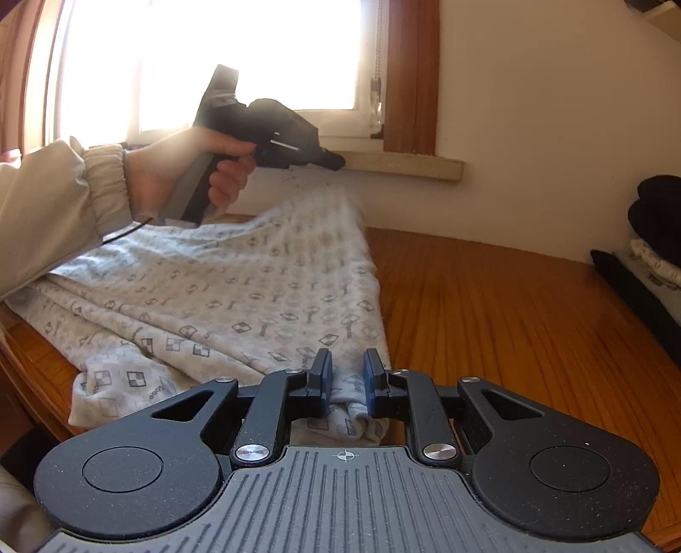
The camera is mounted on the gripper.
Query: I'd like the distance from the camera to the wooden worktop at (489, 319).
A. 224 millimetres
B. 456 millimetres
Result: A
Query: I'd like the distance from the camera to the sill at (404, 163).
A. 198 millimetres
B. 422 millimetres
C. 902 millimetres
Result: B
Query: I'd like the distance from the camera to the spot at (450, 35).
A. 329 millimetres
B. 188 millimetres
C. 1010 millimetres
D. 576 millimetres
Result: A
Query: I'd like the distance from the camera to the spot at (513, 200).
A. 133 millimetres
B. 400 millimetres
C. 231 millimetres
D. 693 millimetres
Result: B
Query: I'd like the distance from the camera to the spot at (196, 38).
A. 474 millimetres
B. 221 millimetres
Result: A
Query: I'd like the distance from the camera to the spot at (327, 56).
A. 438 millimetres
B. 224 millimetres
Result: A
